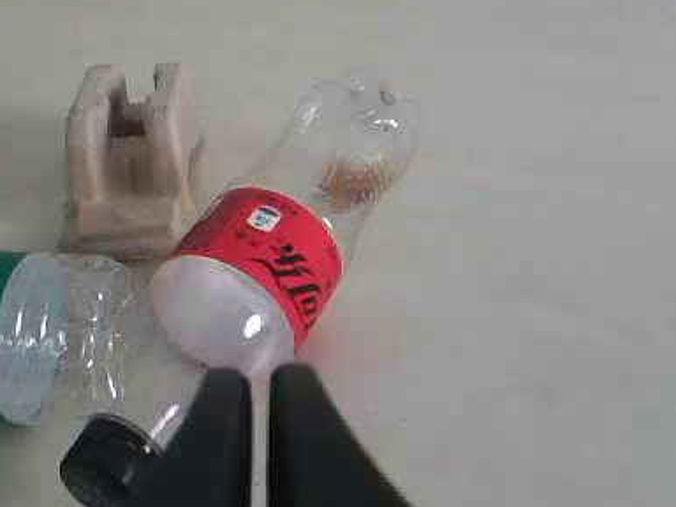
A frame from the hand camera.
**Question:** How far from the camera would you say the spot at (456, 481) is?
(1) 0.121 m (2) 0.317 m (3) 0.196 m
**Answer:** 2

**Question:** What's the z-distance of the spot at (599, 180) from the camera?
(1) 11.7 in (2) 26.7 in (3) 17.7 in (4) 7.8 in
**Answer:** 3

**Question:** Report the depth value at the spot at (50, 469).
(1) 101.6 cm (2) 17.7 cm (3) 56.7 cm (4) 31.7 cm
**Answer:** 4

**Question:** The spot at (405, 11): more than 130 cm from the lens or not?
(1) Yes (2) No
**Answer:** 2

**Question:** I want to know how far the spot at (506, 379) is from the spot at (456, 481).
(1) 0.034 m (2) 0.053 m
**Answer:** 2

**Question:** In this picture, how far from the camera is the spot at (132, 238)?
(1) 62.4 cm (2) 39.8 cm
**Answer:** 2

